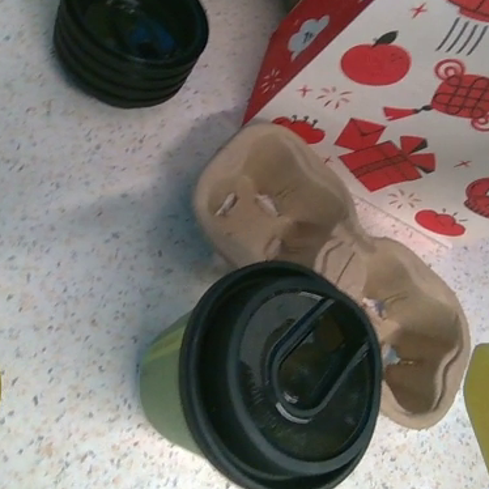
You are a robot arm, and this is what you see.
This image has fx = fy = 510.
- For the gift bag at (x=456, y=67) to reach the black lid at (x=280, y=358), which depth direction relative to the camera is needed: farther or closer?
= closer
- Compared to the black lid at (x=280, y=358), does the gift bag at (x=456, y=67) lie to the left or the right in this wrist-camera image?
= right
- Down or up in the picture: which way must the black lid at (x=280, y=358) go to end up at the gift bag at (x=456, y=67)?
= up
